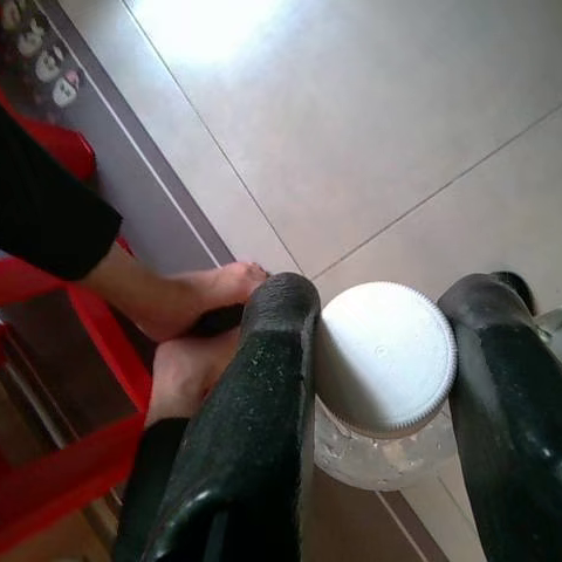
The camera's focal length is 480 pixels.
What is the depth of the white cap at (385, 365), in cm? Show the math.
Real size: about 3.0 cm
Endpoints: (385, 282), (385, 437)
Apparent size = 437 - 282 = 155 px
Distance = focal length * real size / apparent size = 480 * 3.0 / 155 = 9.3 cm
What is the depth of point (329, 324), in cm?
9.0
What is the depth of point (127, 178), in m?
0.76
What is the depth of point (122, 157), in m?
0.76
